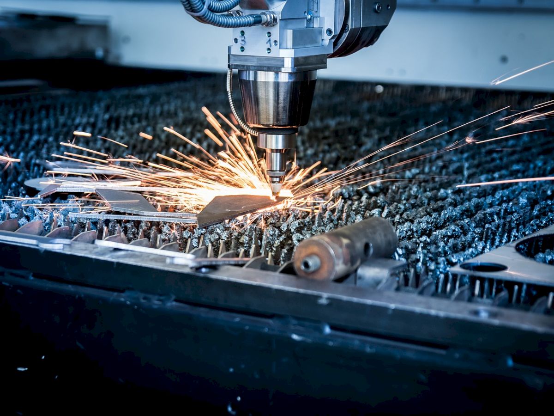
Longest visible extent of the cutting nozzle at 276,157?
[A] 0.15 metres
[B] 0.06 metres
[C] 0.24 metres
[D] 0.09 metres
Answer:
[D] 0.09 metres
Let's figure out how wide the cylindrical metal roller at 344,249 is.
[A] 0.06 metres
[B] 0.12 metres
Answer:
[A] 0.06 metres
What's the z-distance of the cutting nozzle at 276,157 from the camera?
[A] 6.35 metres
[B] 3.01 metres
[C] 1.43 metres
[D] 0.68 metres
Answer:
[C] 1.43 metres
